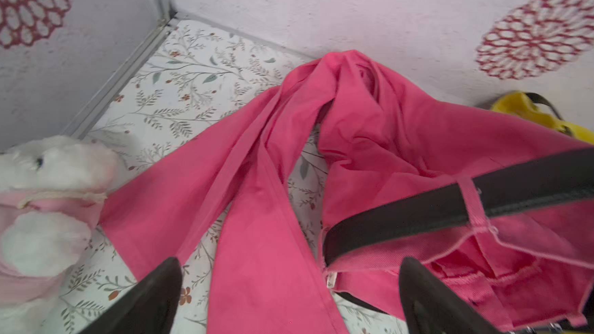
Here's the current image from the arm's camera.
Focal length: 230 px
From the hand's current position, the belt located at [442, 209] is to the right.
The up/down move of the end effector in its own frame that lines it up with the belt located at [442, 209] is 3 cm down.
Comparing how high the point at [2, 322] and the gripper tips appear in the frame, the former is lower.
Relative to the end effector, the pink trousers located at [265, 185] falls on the left.
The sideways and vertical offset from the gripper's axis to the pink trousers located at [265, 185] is 4 cm left and 11 cm down.
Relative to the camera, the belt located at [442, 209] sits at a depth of 17 cm.
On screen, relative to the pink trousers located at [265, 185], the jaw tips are lower.
